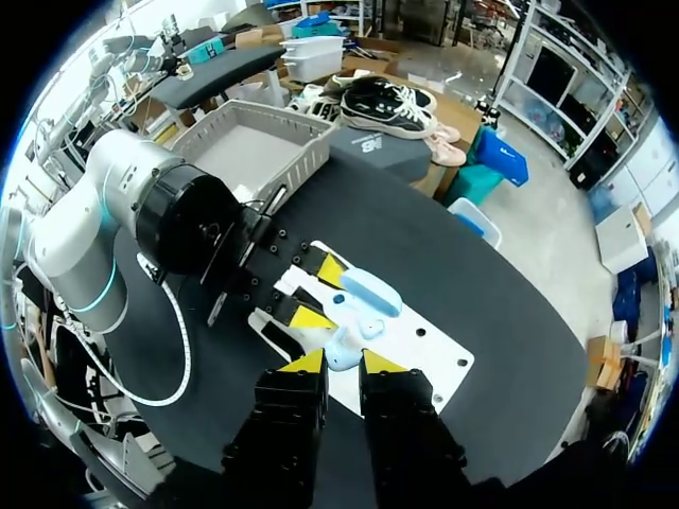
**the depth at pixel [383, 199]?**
36.5cm

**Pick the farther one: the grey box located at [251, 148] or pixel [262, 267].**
the grey box located at [251, 148]

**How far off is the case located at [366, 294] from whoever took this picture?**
14.7cm

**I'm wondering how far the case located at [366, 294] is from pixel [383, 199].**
25.9cm

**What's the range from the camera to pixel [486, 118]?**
99.2cm

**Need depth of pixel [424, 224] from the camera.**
34.8cm

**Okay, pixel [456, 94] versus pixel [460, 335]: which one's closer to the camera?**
pixel [460, 335]

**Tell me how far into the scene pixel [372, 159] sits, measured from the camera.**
56.2cm

